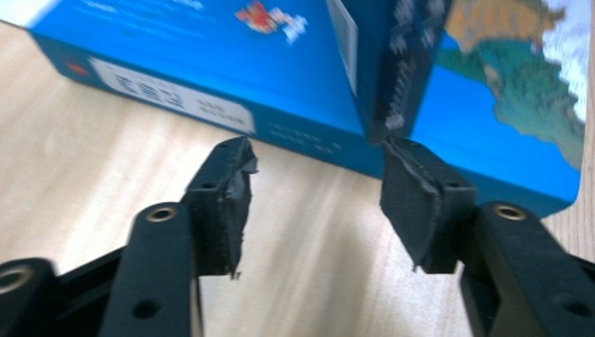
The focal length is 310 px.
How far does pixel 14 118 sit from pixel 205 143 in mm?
106

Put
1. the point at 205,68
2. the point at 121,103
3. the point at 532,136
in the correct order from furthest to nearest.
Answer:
1. the point at 121,103
2. the point at 205,68
3. the point at 532,136

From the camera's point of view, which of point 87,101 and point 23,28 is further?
point 23,28

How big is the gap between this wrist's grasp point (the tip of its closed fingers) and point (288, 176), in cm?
3.1

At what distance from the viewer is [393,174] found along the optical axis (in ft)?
0.28

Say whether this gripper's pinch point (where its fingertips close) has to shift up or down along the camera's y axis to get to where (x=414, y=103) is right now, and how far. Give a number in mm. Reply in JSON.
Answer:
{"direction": "up", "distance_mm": 21}

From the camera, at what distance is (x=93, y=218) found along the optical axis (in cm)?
13.2

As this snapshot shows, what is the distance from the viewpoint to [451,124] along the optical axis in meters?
0.11

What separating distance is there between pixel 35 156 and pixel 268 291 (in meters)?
0.13

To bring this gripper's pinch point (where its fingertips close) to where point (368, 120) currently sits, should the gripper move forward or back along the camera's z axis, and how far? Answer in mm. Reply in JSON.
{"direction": "back", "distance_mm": 19}

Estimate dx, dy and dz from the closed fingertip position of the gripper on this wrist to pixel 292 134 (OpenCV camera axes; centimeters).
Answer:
(-1.2, -1.7, 2.0)

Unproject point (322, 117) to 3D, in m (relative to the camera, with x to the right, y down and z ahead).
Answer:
(0.010, -0.020, 0.120)

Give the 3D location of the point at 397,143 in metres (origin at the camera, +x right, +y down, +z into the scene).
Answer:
(0.030, -0.007, 0.090)

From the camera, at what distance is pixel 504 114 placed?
4.49 inches

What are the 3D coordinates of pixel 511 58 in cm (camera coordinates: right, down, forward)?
(8.9, -4.6, 12.6)

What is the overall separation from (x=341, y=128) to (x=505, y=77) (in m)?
0.07

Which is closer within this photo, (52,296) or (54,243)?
(52,296)

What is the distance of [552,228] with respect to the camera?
0.12 metres

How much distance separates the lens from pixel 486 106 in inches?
4.58

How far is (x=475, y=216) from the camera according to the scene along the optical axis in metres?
0.07

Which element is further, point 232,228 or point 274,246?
point 274,246

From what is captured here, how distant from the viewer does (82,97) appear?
0.17 m

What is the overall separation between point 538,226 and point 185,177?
0.418ft

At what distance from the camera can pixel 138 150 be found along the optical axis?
0.484ft

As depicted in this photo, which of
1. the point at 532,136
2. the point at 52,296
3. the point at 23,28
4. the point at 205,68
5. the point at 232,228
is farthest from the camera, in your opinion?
the point at 23,28

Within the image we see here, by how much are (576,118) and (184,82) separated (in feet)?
0.50

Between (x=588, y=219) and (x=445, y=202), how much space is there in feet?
0.36
